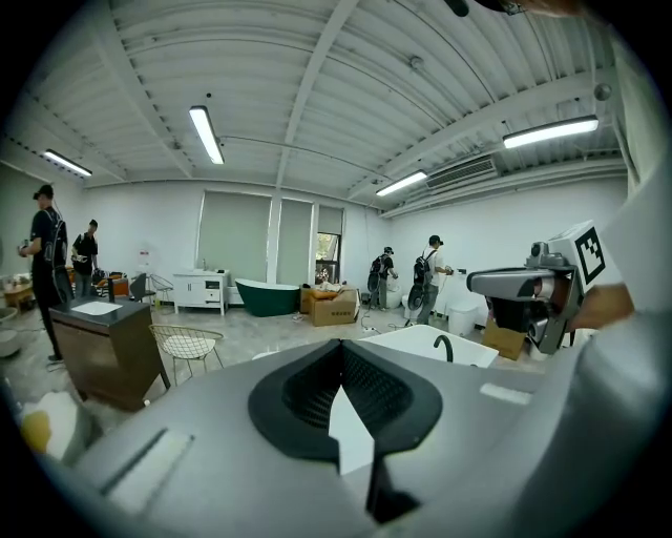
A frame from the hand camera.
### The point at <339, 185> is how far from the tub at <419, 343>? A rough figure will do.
Around 11 feet, point to point.

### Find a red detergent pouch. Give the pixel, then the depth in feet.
I can't answer that: there isn't a red detergent pouch in the photo.

